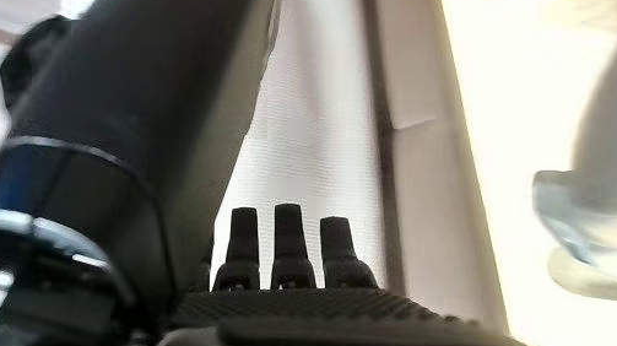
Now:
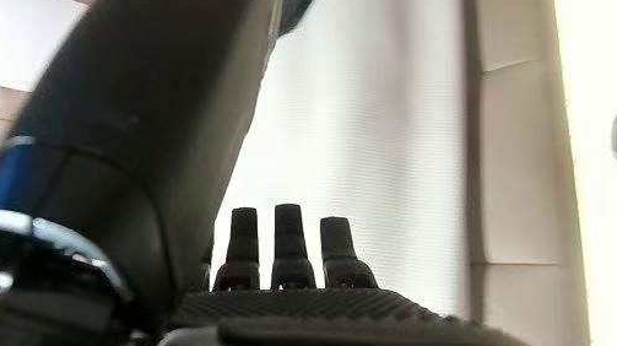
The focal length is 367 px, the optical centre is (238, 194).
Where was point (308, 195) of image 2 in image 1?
hidden
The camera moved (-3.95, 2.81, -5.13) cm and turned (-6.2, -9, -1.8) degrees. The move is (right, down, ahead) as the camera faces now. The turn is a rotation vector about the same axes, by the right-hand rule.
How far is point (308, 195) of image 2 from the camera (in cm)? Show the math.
Same point in image 1: hidden, so can't triangulate
Estimated depth ~ 40.2 cm
